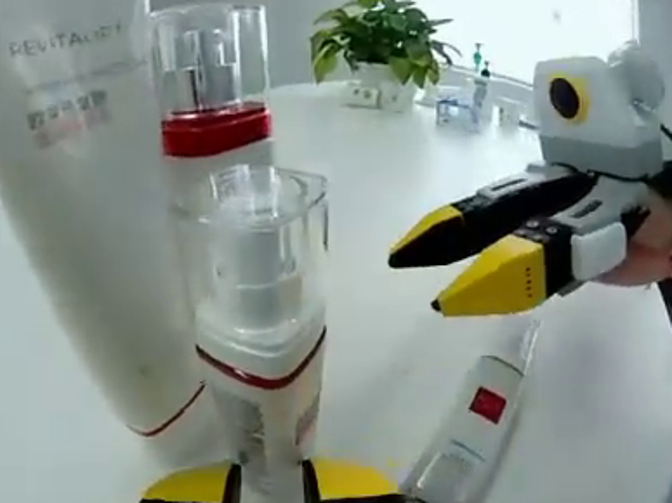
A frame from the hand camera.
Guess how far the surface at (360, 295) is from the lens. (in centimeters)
20 cm
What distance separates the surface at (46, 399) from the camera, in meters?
0.12 m
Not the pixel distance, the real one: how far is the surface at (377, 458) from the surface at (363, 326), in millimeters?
69 mm
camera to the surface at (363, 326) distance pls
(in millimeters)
183 mm
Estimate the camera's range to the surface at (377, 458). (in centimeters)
13 cm
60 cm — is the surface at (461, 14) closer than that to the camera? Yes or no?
no
